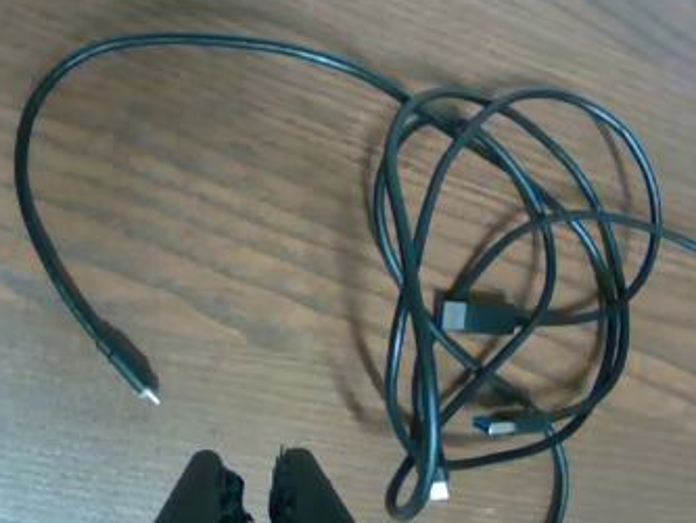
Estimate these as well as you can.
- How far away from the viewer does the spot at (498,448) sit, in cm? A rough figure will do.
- The camera is 32 cm from the spot at (498,448).
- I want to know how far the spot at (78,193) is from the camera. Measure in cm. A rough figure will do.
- It's about 24 cm away.
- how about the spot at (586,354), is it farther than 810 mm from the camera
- no
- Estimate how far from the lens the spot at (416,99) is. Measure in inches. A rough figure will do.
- 12 in.
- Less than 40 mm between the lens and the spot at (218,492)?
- no
